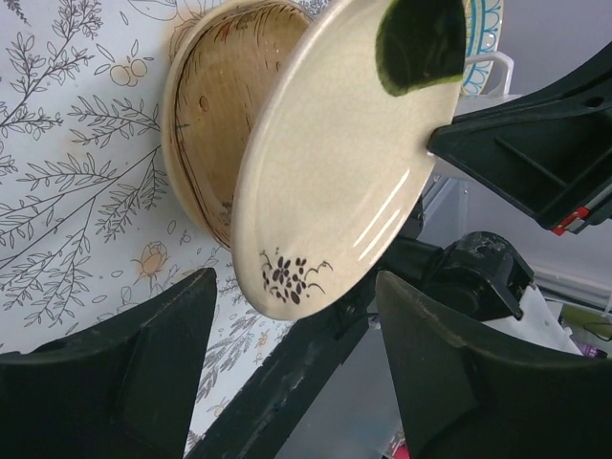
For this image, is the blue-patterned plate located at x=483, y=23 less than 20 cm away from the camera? No
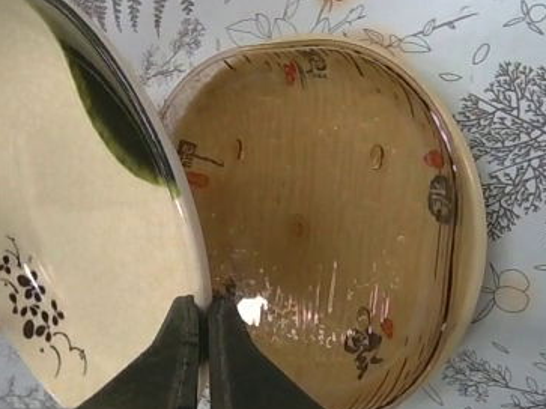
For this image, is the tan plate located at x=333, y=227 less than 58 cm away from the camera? Yes
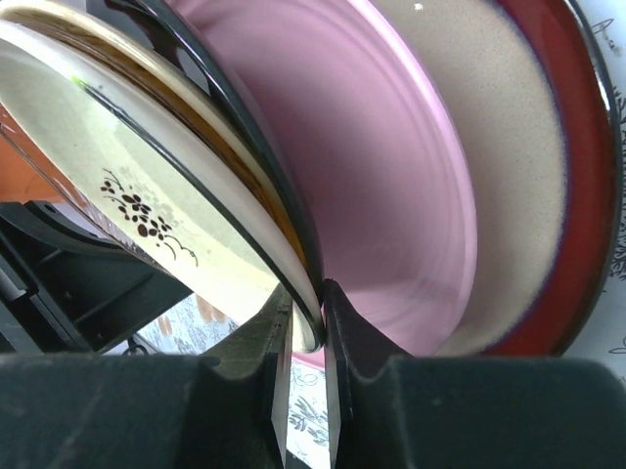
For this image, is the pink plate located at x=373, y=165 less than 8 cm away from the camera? No
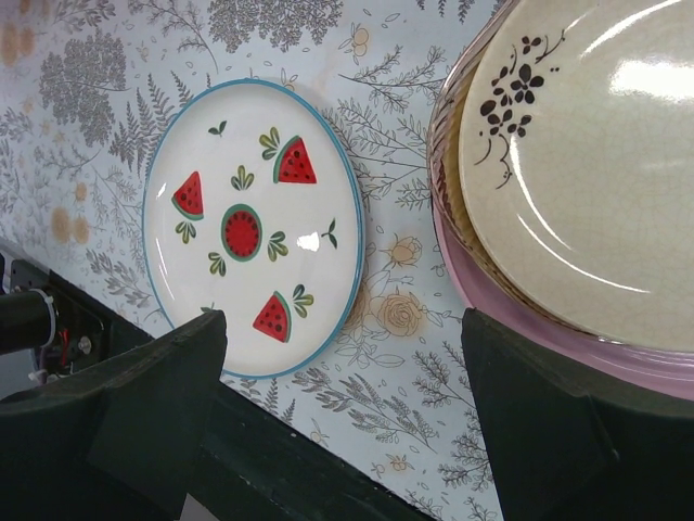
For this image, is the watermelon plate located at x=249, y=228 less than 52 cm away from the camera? Yes
